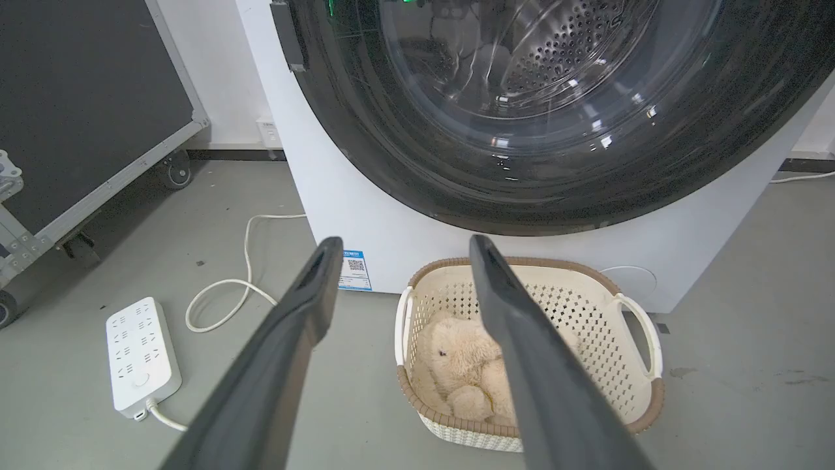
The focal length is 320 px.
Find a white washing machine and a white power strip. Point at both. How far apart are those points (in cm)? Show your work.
White washing machine: at (575, 128), depth ≈ 37.8 cm
White power strip: at (146, 379), depth ≈ 51.0 cm
Difference in the image plane ≈ 73.8 cm
Depth difference = 51.0 - 37.8 = 13.2 cm
Total distance = √(difference in the image plane² + depth difference²) = √(73.8² + 13.2²) = 75.0 cm
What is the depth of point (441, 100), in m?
0.385
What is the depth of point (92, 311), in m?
0.669
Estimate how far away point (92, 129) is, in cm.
71.1
